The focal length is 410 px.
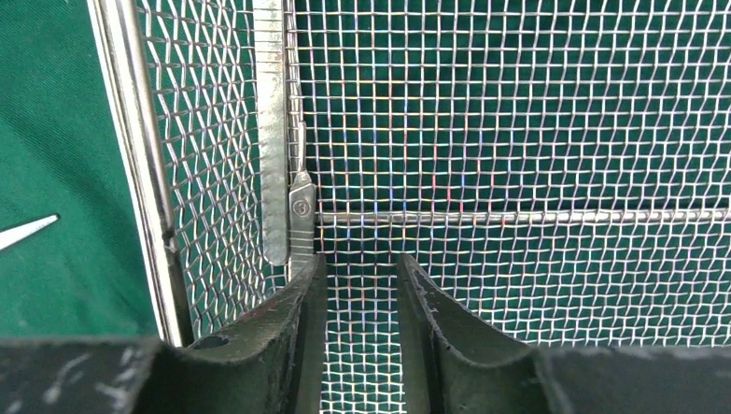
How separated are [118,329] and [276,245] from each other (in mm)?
83

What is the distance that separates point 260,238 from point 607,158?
126mm

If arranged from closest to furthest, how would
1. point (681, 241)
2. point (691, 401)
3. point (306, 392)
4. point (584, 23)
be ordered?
point (691, 401)
point (306, 392)
point (584, 23)
point (681, 241)

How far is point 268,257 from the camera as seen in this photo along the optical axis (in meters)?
0.145

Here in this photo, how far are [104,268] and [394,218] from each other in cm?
11.4

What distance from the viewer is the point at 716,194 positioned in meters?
0.143

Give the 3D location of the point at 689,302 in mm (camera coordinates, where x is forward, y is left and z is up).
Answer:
(160, -132, -39)

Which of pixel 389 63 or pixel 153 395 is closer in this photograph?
pixel 153 395

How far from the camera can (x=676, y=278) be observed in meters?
0.156

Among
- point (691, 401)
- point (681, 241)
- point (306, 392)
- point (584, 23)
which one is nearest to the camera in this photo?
point (691, 401)

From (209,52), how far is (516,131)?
0.325 ft

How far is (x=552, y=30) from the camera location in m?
0.125

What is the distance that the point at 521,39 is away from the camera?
0.415ft

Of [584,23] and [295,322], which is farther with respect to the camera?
[584,23]

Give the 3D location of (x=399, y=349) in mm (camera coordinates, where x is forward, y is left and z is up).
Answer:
(167, -14, -59)

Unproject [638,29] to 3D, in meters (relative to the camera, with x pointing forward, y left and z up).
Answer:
(0.125, -0.087, 0.057)

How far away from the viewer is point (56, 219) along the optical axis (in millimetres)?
150

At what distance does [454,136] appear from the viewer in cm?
13.7

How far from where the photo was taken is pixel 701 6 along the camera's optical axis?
124 millimetres

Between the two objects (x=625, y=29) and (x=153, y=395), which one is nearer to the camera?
(x=153, y=395)

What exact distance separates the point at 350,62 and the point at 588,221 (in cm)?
10.3

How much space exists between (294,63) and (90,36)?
0.066 m

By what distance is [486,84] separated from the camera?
13.1 cm
